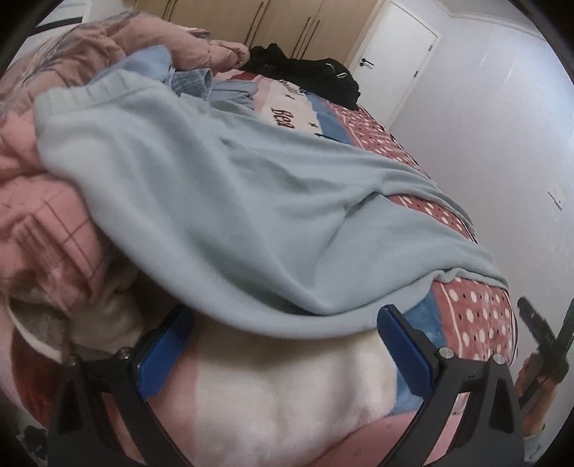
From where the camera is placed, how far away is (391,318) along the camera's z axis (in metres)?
0.093

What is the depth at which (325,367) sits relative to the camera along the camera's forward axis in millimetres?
118

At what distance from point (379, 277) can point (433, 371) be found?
0.114m

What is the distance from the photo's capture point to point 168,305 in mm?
110

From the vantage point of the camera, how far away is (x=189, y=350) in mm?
101

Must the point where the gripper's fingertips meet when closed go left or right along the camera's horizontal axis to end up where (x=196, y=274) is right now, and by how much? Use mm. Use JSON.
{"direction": "left", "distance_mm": 39}

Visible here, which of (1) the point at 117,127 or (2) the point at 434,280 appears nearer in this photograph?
(1) the point at 117,127

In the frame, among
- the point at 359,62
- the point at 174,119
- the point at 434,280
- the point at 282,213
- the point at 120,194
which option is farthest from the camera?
the point at 359,62

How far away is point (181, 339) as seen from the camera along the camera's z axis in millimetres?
88

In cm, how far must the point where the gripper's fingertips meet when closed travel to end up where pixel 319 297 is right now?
2.2

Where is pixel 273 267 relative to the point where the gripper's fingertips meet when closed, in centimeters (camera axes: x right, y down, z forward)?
(-0.6, -2.2, -1.6)

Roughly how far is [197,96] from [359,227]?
326mm

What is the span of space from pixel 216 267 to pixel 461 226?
1.667 ft

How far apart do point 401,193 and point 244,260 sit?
1.039 feet

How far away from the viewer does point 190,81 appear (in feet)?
0.835

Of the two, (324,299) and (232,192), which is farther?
(324,299)

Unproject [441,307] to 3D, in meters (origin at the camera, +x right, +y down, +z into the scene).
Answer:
(0.167, 0.069, 0.183)

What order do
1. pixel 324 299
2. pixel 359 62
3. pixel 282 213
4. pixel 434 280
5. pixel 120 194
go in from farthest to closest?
pixel 359 62
pixel 434 280
pixel 282 213
pixel 324 299
pixel 120 194

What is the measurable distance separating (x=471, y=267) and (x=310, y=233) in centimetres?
29.5

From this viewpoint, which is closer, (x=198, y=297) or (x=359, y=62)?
(x=198, y=297)

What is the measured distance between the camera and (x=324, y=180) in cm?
20.7

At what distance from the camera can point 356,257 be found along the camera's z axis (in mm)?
182

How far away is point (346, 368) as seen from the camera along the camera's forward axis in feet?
0.396

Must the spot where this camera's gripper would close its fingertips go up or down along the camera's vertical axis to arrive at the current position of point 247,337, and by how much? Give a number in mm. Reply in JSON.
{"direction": "down", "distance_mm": 21}

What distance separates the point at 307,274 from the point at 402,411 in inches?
5.05

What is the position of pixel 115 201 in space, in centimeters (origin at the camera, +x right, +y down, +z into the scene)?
(-6.9, -1.6, 6.8)

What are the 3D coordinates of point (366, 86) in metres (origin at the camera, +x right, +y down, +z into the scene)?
(0.983, -1.883, 2.046)
